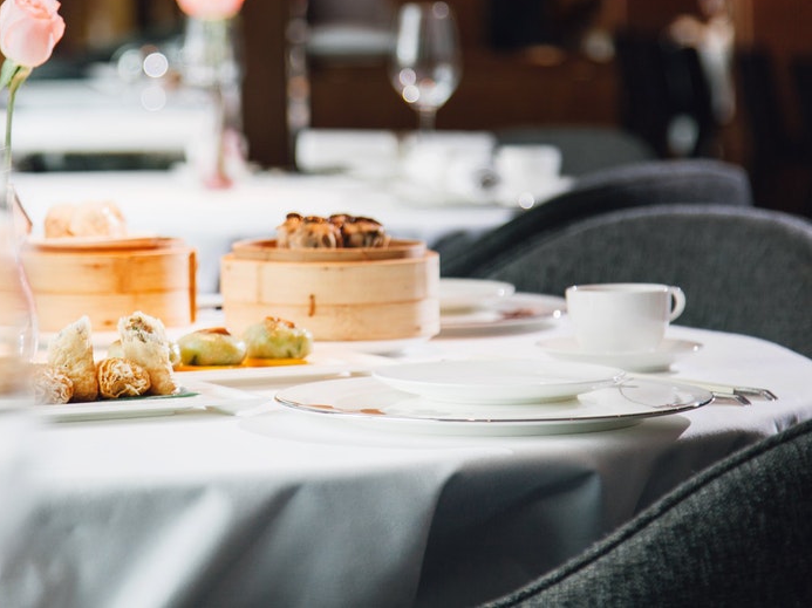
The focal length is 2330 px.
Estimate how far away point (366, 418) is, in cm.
169.4
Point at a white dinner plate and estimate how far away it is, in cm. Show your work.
Location: (493, 416)
Opposite edges: (275, 398), (708, 402)
Size in pixels = √((708 − 275)² + (402 − 398)²) = 433 px
Real size ≈ 32.1 cm
Distance from the camera = focal length × real size / size in pixels = 2330 × 32.1 / 433 = 172.7 cm
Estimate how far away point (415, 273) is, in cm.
206.1
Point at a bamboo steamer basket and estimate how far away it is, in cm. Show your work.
Location: (333, 291)
Opposite edges: (220, 284), (436, 295)
Size in pixels = √((436 − 220)² + (295 − 284)²) = 216 px
Real size ≈ 19.2 cm
Distance from the camera = focal length × real size / size in pixels = 2330 × 19.2 / 216 = 207.1 cm
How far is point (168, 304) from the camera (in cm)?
211.3
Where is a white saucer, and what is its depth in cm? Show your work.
Location: (499, 378)
Opposite edges: (373, 374), (623, 378)
Size in pixels = √((623 − 373)² + (378 − 374)²) = 250 px
Real size ≈ 19.0 cm
Distance from the camera = focal length × real size / size in pixels = 2330 × 19.0 / 250 = 177.1 cm
